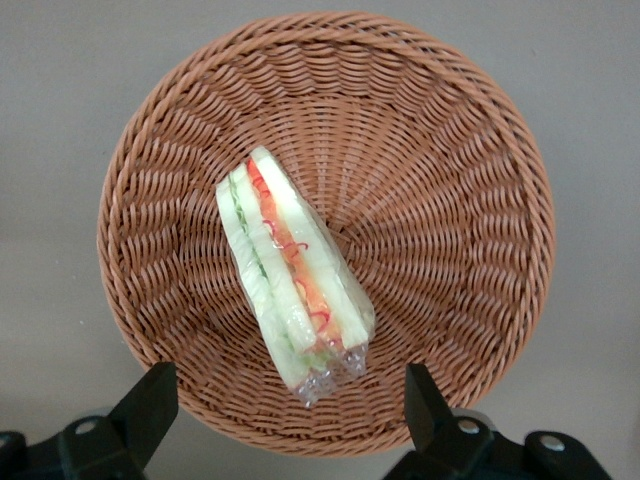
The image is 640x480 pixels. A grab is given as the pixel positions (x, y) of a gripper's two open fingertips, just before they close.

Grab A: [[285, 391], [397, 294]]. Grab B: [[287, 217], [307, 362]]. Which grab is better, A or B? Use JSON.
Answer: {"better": "A", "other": "finger_hits_object"}

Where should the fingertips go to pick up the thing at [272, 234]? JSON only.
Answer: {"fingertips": [[242, 338], [356, 244]]}

